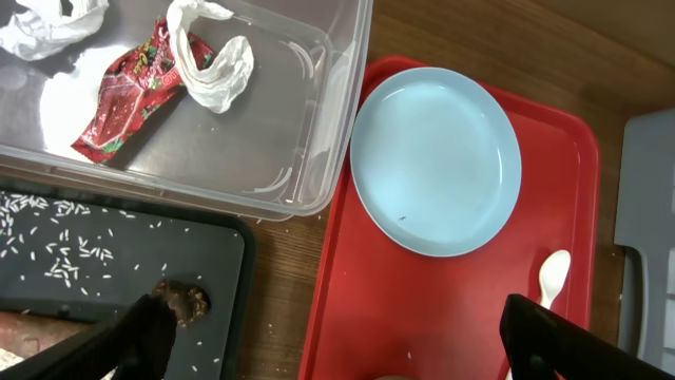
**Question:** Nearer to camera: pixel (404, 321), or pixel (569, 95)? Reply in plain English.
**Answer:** Going with pixel (404, 321).

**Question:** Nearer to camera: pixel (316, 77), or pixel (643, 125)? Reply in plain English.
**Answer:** Going with pixel (316, 77).

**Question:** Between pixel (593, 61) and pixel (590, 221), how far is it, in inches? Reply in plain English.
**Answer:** Approximately 8.1 inches.

